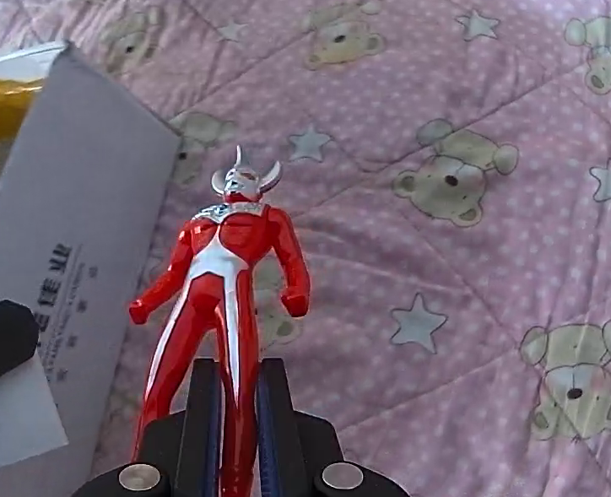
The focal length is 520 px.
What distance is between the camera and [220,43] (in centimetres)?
35.9

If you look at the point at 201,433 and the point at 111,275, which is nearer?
the point at 201,433

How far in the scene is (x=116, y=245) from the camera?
0.972 feet

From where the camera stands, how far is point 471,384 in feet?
0.772

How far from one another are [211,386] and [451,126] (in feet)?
0.729

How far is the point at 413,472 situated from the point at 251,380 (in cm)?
15.5

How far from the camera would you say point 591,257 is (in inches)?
9.09

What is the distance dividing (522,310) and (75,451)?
10.46 inches

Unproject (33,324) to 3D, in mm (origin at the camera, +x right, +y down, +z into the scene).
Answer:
(-79, 23, 136)

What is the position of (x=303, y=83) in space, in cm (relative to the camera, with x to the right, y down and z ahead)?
(0.0, -10.6, 32.3)

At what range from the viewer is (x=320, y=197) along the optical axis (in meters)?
0.297

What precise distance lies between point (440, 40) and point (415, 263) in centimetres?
14.1

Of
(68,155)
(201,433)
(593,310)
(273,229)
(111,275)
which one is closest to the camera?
(201,433)

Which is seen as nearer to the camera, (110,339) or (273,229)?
(273,229)

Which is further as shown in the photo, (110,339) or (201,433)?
(110,339)

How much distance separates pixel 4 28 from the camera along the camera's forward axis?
1.499ft

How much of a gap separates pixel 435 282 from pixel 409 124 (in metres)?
0.092

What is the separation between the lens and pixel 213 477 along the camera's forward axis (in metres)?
0.081

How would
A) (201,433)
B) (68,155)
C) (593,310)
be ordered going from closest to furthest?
(201,433)
(593,310)
(68,155)

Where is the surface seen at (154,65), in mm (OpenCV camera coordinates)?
(-115, -144, 376)

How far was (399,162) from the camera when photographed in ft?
0.934

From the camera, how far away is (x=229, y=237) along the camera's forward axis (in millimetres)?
138

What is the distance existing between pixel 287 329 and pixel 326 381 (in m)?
0.036
